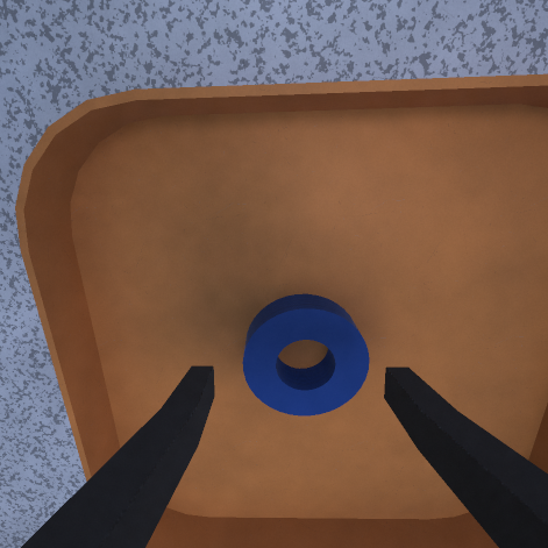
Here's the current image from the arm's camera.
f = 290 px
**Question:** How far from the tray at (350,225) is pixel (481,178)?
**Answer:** 6.6 cm

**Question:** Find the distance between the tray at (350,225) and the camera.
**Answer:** 15.2 cm

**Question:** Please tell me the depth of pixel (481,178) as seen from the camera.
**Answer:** 14.6 cm

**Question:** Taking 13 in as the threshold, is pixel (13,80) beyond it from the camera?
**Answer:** no

